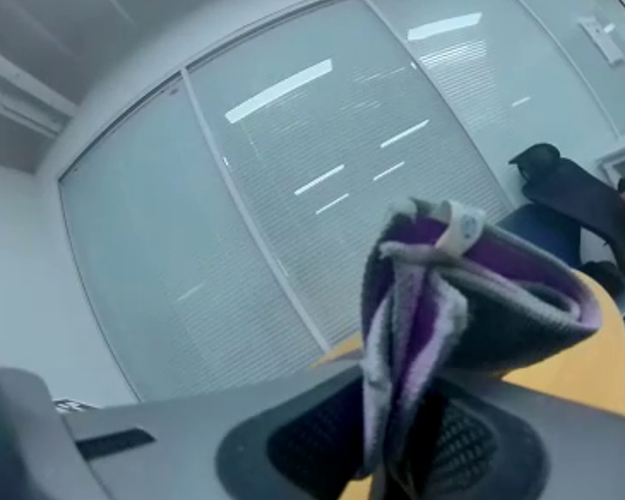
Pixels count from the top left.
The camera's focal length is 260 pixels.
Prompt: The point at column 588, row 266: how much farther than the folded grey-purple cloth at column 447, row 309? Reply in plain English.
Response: From the camera, the point at column 588, row 266 is more distant than the folded grey-purple cloth at column 447, row 309 by 55.8 centimetres.

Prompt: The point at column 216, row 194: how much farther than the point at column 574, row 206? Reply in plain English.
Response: From the camera, the point at column 216, row 194 is more distant than the point at column 574, row 206 by 51.2 centimetres.

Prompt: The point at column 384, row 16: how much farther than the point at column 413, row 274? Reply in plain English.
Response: From the camera, the point at column 384, row 16 is more distant than the point at column 413, row 274 by 99.3 centimetres.

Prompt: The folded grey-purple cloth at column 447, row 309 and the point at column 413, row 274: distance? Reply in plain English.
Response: The 3D distance between the folded grey-purple cloth at column 447, row 309 and the point at column 413, row 274 comes to 1.5 centimetres.

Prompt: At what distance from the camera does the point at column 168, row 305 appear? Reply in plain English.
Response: The point at column 168, row 305 lies at roughly 121.9 centimetres from the camera.

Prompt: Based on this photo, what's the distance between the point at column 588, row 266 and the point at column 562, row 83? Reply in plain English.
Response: A straight line from the point at column 588, row 266 to the point at column 562, row 83 would be 120.2 centimetres long.

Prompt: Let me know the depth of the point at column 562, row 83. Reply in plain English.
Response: The z-distance from the camera to the point at column 562, row 83 is 87.8 centimetres.

